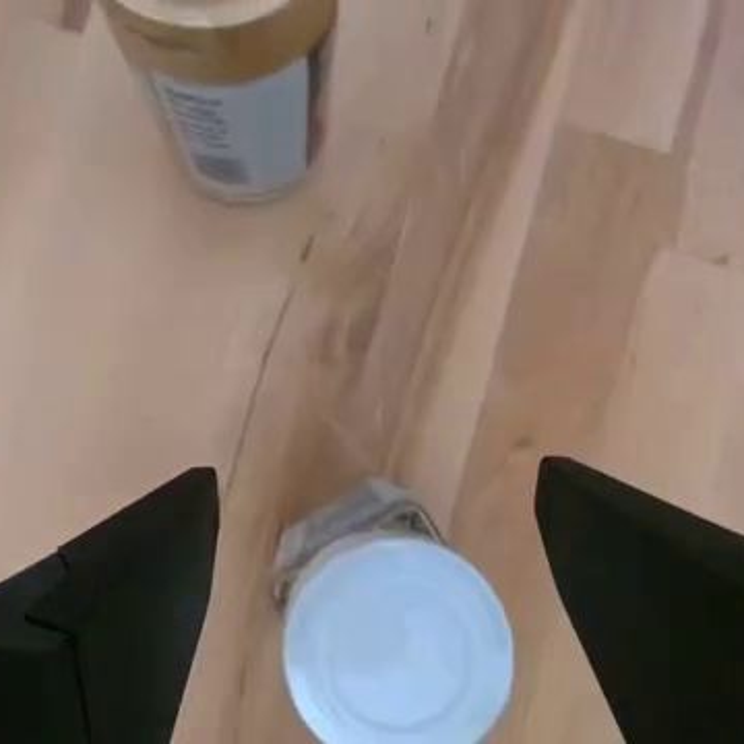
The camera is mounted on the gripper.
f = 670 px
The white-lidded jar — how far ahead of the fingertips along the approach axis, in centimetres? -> around 0.8 cm
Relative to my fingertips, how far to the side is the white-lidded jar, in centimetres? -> right by 0.6 cm
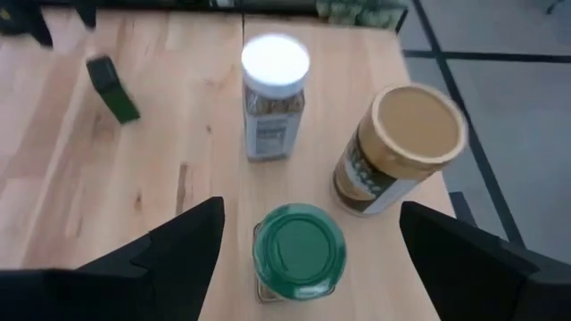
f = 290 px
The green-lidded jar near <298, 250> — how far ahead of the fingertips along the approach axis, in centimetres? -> around 1.6 cm
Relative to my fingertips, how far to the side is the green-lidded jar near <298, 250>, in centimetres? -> left by 0.5 cm
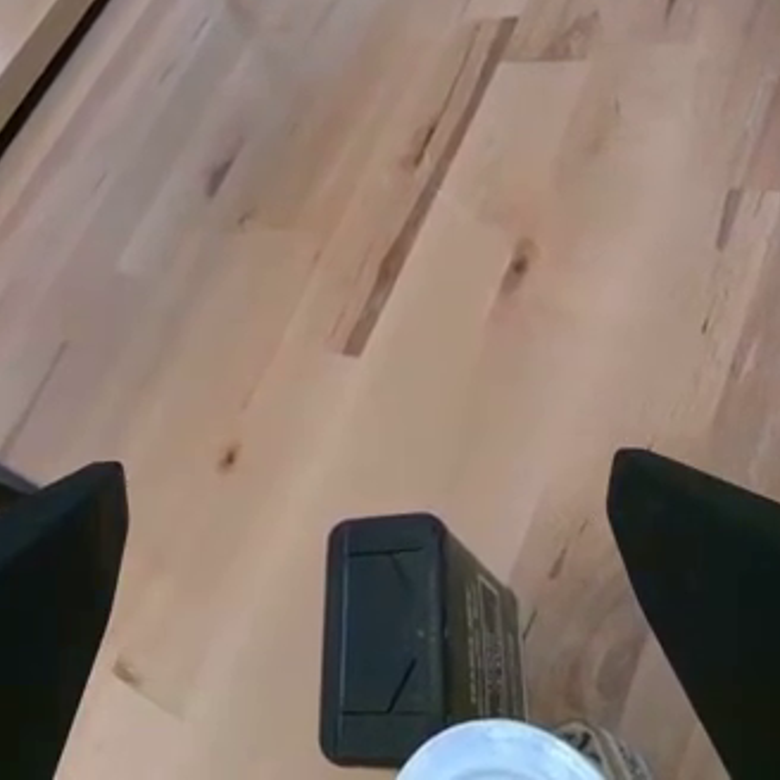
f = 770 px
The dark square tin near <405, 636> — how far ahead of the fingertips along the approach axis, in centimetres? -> around 4.9 cm
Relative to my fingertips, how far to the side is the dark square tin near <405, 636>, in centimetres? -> right by 1.6 cm
